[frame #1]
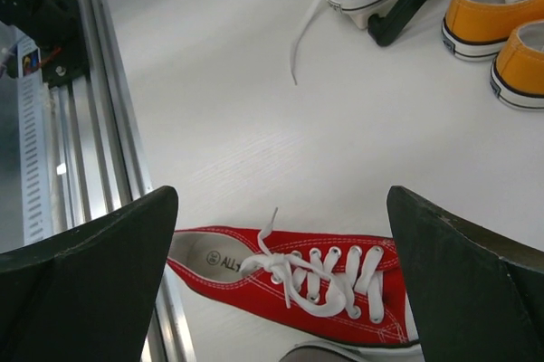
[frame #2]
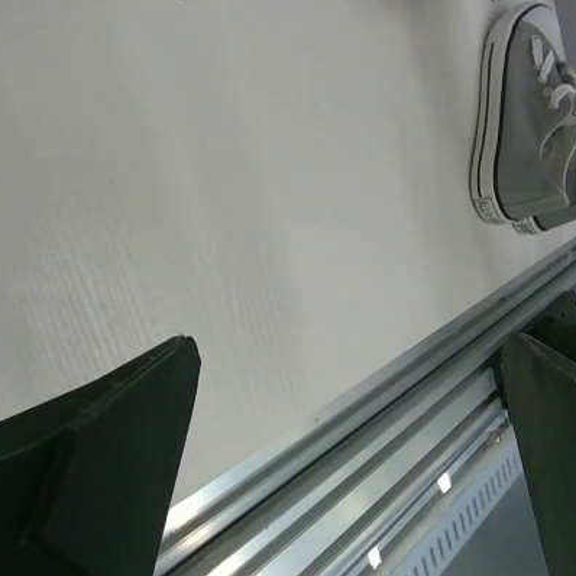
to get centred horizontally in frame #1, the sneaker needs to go left.
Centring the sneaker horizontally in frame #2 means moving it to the left.
